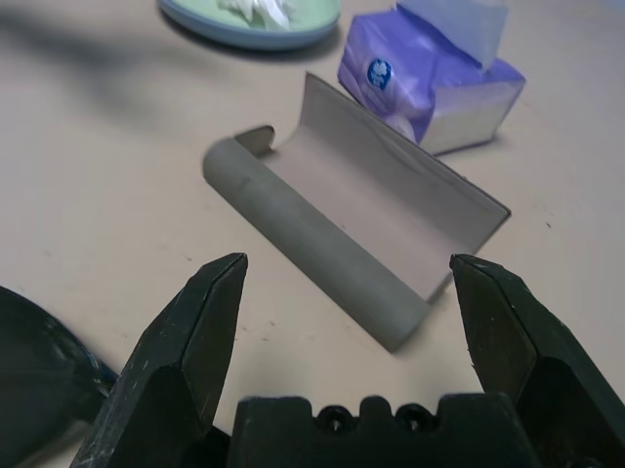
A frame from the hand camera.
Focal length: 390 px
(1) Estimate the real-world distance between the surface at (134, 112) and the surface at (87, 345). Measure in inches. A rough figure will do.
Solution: 7
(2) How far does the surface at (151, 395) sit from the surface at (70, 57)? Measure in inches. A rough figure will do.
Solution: 12
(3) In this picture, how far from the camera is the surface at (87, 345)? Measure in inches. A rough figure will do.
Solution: 6
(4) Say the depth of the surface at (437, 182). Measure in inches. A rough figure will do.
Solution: 9
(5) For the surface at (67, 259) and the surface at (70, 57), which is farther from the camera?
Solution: surface at (70, 57)
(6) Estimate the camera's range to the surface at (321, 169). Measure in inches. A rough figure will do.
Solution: 10
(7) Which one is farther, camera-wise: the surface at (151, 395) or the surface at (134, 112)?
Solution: surface at (134, 112)
